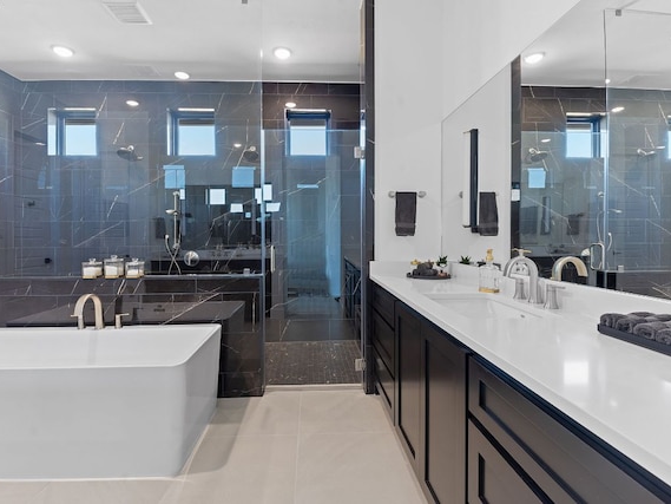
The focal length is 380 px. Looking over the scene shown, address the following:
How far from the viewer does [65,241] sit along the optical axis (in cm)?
317

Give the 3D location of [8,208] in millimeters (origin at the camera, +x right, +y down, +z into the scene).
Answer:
(-2725, -363, 3109)

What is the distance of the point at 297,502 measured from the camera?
1.76 m

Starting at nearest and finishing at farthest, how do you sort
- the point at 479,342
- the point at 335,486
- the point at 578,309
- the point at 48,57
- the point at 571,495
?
the point at 571,495, the point at 479,342, the point at 578,309, the point at 335,486, the point at 48,57

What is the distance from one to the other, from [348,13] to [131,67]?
1.89 m

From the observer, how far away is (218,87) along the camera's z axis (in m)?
3.23

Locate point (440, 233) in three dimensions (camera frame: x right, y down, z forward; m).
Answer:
(0.83, -0.15, 3.05)

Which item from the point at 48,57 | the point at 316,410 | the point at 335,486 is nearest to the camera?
the point at 335,486

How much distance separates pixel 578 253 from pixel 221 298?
234 cm

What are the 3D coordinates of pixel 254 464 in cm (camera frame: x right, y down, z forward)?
(-44, 114, 204)

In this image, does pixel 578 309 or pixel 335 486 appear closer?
pixel 578 309

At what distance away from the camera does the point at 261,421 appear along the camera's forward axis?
2.51 metres

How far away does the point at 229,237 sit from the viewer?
3184mm

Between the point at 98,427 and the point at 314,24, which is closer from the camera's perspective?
the point at 98,427

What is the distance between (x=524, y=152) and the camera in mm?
1985

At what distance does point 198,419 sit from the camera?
224cm

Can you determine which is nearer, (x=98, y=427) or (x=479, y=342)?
(x=479, y=342)

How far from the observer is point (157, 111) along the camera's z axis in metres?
3.27

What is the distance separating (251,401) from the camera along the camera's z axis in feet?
9.24

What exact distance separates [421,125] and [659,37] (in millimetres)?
1812

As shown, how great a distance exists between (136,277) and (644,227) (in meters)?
3.08

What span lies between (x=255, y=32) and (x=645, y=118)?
278 cm

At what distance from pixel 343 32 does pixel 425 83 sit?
0.88 meters
